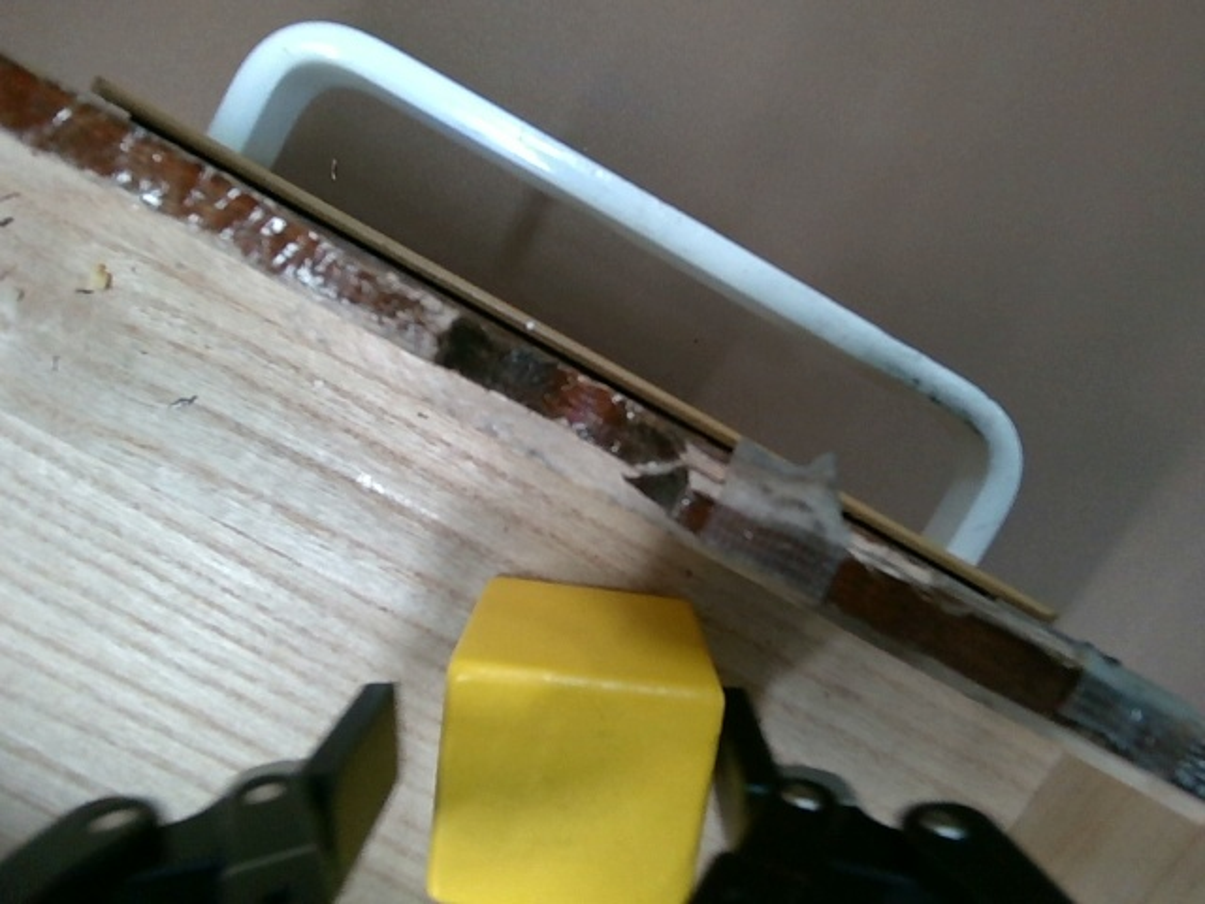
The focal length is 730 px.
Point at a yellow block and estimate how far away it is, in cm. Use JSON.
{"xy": [584, 707], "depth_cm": 13.0}
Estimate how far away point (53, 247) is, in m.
0.163
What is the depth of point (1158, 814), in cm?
15.4
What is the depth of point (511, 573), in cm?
17.7
